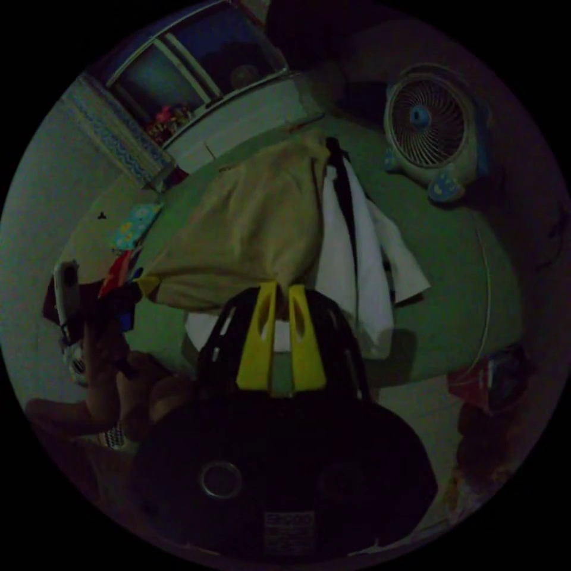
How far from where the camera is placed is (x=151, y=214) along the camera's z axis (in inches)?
49.98

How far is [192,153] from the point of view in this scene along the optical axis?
1355mm

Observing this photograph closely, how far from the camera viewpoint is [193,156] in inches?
54.32

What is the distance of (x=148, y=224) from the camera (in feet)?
4.04

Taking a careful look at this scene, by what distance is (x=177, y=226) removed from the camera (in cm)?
91.2

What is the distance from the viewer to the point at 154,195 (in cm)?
164.3

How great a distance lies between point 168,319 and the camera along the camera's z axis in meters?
0.62
